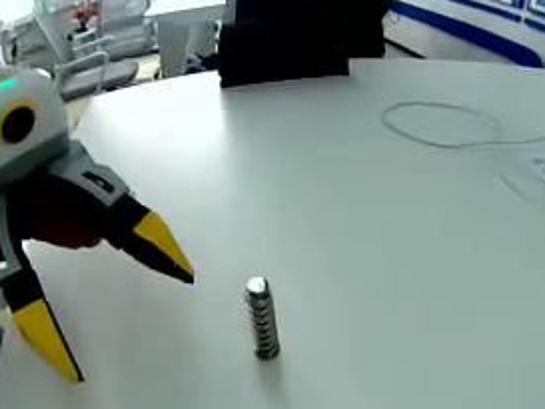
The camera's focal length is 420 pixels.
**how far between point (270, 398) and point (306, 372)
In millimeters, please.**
28 mm

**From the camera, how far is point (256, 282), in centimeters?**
22.4 cm

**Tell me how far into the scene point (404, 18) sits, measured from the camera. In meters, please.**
3.849 m

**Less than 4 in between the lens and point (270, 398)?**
no

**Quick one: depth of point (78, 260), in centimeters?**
34.6 cm

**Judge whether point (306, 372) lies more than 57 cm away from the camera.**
no

